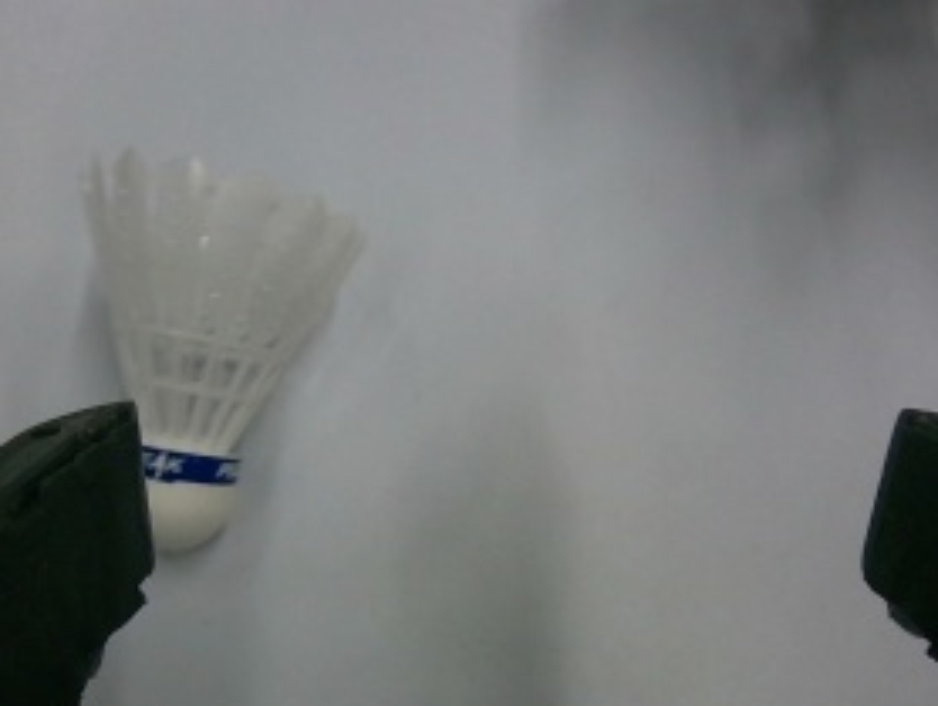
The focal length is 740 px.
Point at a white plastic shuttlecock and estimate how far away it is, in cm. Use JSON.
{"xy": [227, 255], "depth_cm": 14.4}
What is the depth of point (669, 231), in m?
0.204
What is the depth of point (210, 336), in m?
0.149
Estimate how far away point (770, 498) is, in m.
0.181
